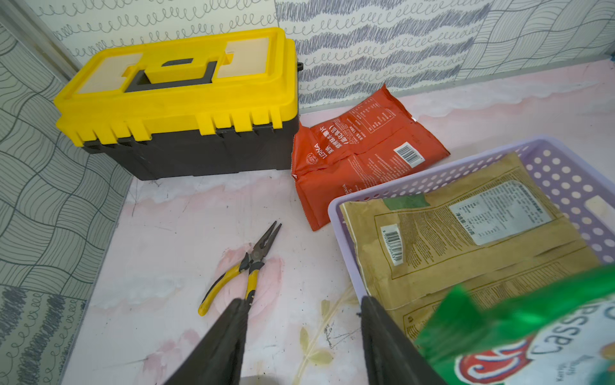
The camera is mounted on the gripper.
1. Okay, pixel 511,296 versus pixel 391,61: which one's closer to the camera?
Pixel 511,296
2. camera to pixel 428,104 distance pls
Roughly 19.0 in
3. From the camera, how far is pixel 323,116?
Roughly 19.2 in
